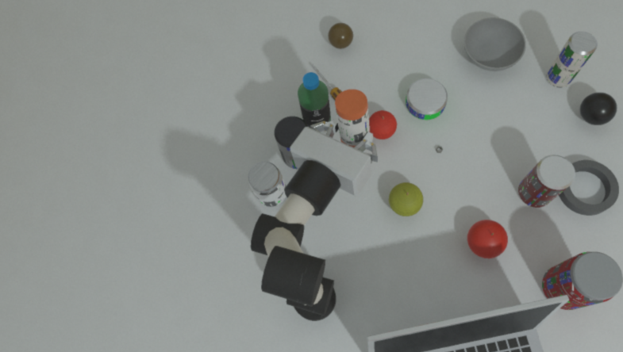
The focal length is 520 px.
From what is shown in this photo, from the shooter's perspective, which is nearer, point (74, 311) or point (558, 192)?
point (558, 192)

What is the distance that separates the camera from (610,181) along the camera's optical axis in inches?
39.46

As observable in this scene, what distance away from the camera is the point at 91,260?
105.8 cm

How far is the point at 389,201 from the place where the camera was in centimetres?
101.3

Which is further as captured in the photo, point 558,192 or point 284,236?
point 558,192

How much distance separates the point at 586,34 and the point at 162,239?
0.92 meters

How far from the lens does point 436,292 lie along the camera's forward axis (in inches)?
38.68

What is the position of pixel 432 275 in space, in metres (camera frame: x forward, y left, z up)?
(0.993, -0.230, -0.190)

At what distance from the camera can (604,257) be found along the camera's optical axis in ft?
2.75

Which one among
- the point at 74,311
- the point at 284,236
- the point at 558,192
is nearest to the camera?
the point at 284,236

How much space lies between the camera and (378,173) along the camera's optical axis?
3.515 ft

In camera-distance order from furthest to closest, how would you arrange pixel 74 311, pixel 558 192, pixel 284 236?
pixel 74 311 > pixel 558 192 > pixel 284 236

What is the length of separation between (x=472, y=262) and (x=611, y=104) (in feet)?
1.35

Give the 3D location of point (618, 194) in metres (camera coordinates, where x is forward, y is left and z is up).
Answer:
(0.993, -0.588, -0.036)

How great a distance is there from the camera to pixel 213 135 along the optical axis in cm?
113.1

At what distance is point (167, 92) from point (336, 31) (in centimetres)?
40.3

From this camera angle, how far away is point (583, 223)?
1.00m

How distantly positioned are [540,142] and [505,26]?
26.8 centimetres

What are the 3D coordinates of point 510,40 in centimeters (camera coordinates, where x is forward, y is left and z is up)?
(113.4, -43.5, 29.5)

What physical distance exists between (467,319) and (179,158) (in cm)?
66.6

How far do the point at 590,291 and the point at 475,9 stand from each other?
0.67 metres

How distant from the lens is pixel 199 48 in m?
1.21
